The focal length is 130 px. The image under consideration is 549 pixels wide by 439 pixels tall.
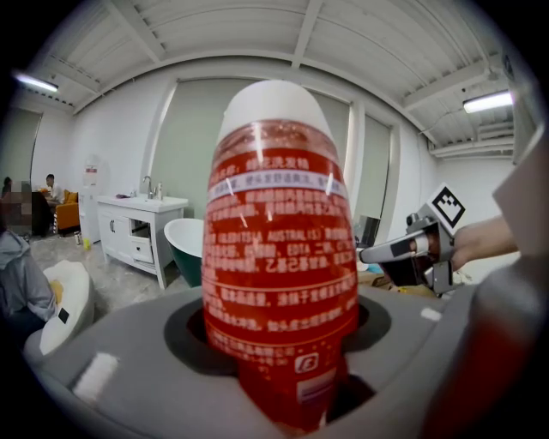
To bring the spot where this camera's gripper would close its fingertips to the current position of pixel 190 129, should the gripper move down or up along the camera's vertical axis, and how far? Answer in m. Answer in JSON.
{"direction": "up", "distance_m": 1.152}

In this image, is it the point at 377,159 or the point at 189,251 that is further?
the point at 377,159

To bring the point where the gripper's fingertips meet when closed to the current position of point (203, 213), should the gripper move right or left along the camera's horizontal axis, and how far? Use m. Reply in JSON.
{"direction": "left", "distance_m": 0.883}

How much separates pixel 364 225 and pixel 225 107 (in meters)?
2.710

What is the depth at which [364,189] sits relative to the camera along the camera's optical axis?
1613mm

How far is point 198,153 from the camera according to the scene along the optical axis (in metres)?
1.306

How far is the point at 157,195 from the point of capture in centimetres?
113.5

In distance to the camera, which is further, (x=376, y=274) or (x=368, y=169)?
(x=368, y=169)

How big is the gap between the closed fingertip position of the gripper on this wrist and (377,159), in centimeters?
230.2

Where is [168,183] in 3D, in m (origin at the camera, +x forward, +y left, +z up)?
(1.314, 1.352, 0.426)

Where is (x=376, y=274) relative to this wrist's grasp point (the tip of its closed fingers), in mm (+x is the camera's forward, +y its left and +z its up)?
(731, -794, -408)

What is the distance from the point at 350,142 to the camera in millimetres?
1435

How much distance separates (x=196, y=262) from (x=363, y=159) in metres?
2.194

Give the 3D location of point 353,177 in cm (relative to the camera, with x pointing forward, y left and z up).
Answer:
(139.9, -93.8, 49.7)

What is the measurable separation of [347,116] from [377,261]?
2.141 metres

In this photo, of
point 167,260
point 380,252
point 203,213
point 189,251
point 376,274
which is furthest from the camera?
point 203,213

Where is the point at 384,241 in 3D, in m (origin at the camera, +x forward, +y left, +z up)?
(1.603, -1.631, -0.357)

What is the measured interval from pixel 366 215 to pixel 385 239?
1.585 ft

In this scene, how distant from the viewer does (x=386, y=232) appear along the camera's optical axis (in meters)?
1.594

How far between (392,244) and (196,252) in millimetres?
1282

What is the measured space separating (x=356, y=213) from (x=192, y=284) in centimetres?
198.9

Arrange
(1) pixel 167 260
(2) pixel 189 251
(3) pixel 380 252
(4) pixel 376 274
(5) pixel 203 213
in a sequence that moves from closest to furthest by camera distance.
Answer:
(3) pixel 380 252 → (2) pixel 189 251 → (4) pixel 376 274 → (1) pixel 167 260 → (5) pixel 203 213

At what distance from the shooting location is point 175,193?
1345mm

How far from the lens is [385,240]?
5.226 feet

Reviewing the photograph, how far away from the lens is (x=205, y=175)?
136.0 centimetres

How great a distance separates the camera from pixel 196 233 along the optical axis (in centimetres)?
109.0

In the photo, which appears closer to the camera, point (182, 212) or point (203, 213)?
point (182, 212)
